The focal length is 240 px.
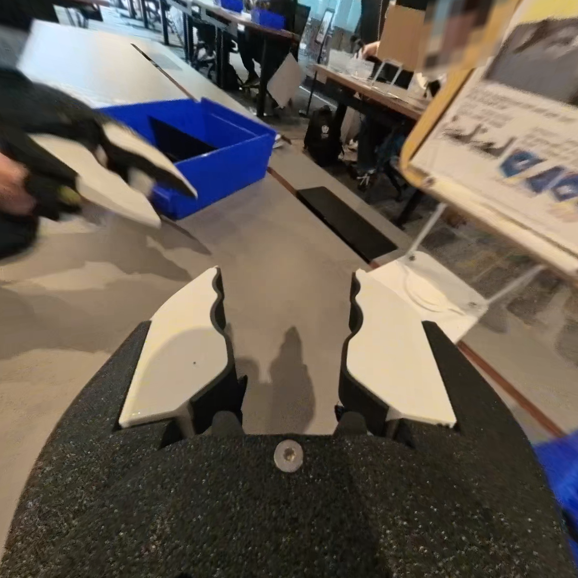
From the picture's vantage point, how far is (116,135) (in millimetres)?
218

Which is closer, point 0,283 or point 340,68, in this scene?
point 0,283

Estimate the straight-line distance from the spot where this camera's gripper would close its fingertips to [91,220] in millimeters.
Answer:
186

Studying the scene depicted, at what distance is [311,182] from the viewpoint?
631 mm

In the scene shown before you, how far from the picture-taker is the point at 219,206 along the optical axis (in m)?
0.475

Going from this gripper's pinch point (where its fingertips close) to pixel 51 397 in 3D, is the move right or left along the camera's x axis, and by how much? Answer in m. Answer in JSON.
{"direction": "left", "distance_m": 0.219}

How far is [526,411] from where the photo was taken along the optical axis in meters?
0.324

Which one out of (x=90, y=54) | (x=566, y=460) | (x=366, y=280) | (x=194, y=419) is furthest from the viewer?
(x=90, y=54)

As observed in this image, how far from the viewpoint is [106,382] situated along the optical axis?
6.7 cm

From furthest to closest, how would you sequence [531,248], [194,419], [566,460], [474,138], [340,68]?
[340,68] > [474,138] > [531,248] > [566,460] > [194,419]

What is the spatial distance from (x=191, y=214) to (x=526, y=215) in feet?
1.592

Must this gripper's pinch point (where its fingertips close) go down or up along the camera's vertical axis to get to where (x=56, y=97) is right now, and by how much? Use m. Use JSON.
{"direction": "up", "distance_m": 0.146}

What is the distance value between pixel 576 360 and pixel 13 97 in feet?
7.757

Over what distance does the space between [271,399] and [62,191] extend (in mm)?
259

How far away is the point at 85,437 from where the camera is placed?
0.180ft

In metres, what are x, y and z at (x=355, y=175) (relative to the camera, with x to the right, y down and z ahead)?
(0.664, -1.137, 2.426)

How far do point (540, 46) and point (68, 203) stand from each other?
492 mm

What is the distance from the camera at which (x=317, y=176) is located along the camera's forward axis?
658 mm

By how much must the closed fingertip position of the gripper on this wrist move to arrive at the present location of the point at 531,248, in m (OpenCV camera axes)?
(0.279, -0.037, 0.135)

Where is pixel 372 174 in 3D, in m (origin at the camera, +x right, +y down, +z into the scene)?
(0.771, -1.051, 2.231)

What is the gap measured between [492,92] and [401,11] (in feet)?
5.827

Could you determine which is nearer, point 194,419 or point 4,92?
point 194,419

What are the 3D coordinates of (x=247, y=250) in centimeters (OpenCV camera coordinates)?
(-7.1, -6.5, 41.1)

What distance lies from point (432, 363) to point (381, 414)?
2.3 cm

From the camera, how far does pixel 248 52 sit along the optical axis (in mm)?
2931

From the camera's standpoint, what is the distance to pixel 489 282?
1787 mm

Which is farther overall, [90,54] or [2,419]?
[90,54]
